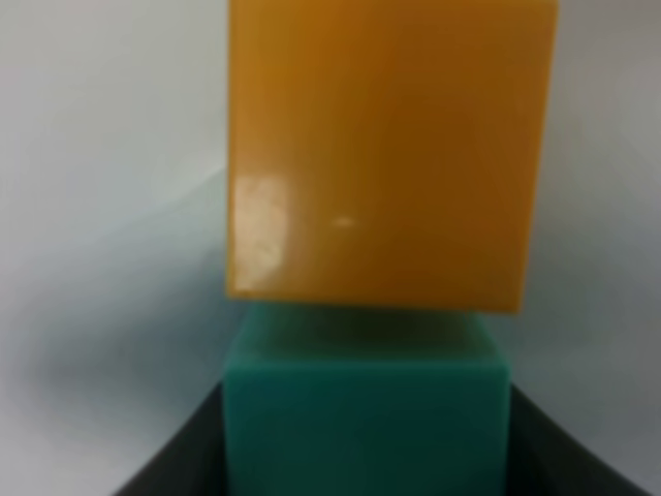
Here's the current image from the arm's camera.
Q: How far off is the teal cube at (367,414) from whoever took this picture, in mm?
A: ~92 millimetres.
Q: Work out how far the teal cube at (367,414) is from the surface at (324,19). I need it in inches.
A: ~2.2 inches.
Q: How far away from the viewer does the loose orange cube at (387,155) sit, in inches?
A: ~3.2 inches.
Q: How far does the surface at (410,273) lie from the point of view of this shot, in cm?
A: ~8.4 centimetres.
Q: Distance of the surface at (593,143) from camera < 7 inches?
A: Yep.
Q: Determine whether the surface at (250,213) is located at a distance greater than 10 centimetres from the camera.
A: Nope.
